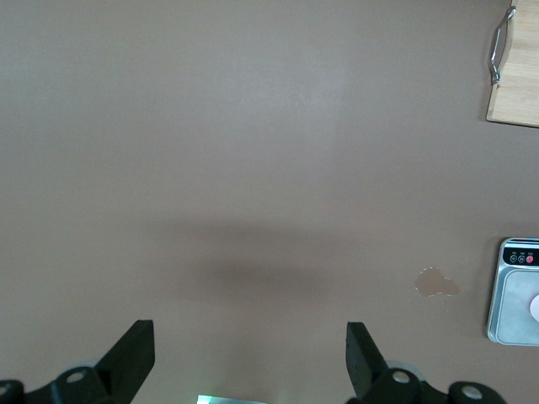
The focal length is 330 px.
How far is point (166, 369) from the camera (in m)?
0.646
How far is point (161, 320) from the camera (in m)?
0.626
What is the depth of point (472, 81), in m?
0.544
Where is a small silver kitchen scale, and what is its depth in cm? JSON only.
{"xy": [514, 317], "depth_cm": 58.0}
